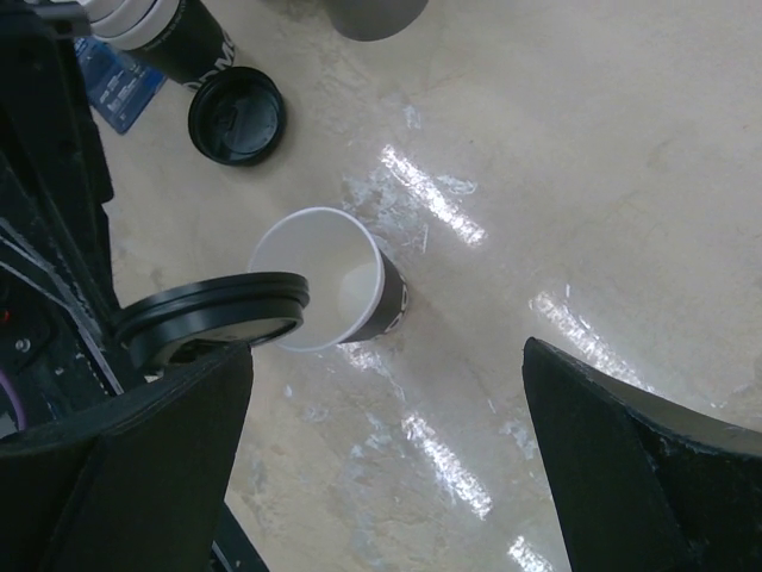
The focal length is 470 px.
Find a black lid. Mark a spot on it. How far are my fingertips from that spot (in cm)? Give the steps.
Where the fingertips would meet: at (386, 349), depth ≈ 14.9 cm
Black lid: at (236, 116), depth ≈ 43.7 cm
Forward = object depth - fingertip depth = 43.7 - 14.9 = 28.8 cm
Right of the fingertips ≈ -14.3 cm
Down from the fingertips ≈ -18.4 cm
Distance = √(forward² + right² + down²) = √(28.8² + (-14.3)² + (-18.4)²) = 37.0 cm
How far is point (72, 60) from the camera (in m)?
0.191
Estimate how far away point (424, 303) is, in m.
0.369
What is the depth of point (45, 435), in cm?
7.3
